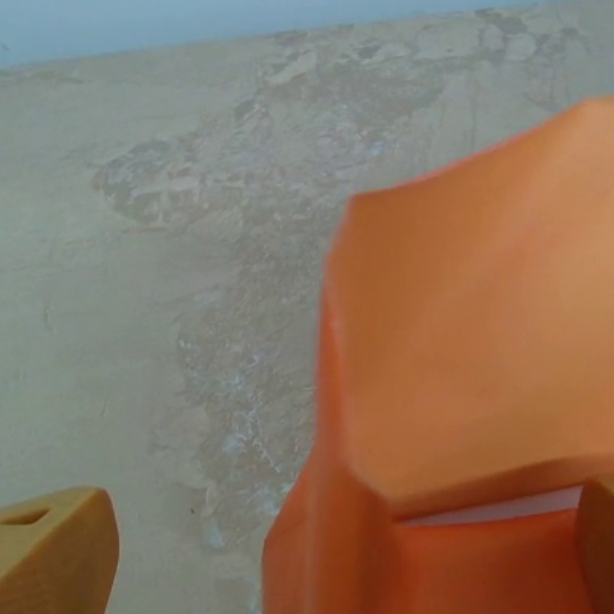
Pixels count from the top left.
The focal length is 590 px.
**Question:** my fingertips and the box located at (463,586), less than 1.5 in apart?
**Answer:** Yes.

